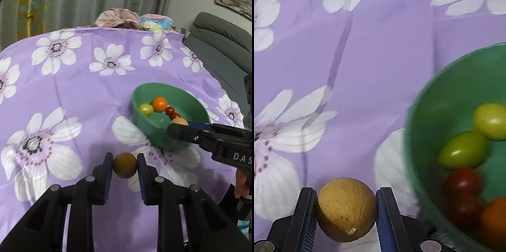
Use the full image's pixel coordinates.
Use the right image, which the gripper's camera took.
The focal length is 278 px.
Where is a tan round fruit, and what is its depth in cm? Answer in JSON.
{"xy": [346, 209], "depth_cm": 10.5}
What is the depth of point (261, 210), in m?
0.293
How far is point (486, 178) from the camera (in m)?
0.217
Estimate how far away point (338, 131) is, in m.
0.295
